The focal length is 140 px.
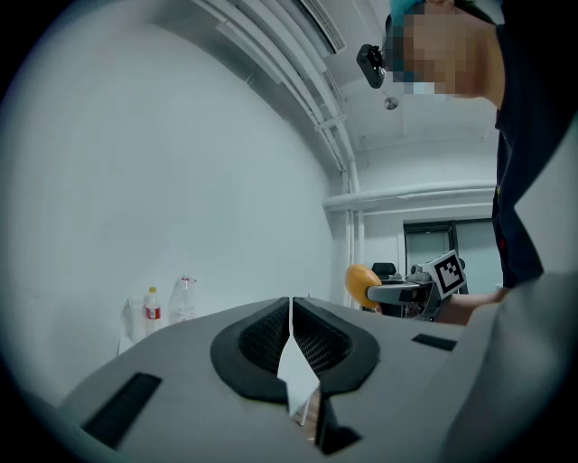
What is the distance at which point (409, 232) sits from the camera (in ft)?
6.207

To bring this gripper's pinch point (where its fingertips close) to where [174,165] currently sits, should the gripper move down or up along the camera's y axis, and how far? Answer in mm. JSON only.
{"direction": "up", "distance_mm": 384}

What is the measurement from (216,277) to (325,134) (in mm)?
1993

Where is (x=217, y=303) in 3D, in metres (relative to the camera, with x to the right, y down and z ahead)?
(-0.420, 0.417, 0.673)

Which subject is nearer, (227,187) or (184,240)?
(184,240)

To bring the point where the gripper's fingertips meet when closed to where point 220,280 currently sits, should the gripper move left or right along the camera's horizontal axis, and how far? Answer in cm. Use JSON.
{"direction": "left", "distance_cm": 41.0}

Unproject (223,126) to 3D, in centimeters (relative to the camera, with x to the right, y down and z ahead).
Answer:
(-46.0, -71.9, 74.6)

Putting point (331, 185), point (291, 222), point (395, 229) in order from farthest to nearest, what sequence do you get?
point (331, 185) > point (395, 229) > point (291, 222)

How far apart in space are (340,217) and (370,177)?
87.1cm

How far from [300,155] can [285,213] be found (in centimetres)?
86.3

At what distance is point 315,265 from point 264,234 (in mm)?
974

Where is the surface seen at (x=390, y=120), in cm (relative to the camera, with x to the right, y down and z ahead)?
(166.3, -183.0, 158.5)

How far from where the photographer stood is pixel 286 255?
124.8 centimetres

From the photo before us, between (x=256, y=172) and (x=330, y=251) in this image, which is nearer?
(x=256, y=172)

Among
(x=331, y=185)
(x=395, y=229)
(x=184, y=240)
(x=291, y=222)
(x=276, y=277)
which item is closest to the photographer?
(x=184, y=240)

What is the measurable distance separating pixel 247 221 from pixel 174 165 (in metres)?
0.548

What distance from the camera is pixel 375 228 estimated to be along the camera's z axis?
78.54 inches

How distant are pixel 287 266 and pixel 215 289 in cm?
69.8

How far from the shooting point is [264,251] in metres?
1.020

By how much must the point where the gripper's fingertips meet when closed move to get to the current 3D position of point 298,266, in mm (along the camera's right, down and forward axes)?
(76, 321, 1291)

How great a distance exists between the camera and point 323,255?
1973 millimetres

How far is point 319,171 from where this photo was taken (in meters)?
2.055

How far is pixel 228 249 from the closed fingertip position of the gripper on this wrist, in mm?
770

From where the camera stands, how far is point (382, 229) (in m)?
1.934

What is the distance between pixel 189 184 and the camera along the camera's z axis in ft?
1.946

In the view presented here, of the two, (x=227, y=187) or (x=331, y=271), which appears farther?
(x=331, y=271)

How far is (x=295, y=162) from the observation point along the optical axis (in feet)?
4.866
